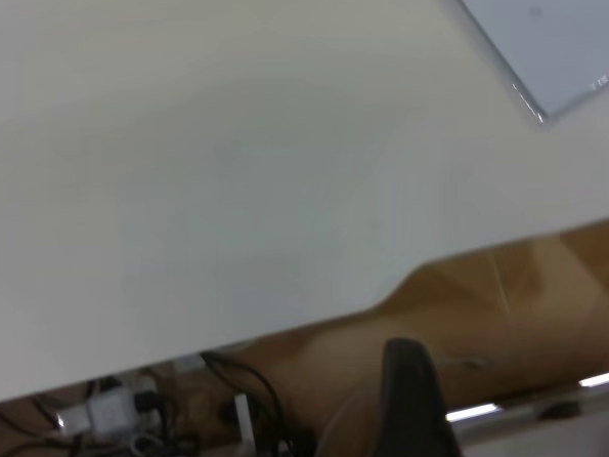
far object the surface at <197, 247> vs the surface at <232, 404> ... the surface at <232, 404>
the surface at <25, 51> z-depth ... 50.0 centimetres
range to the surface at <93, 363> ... 45.3 centimetres
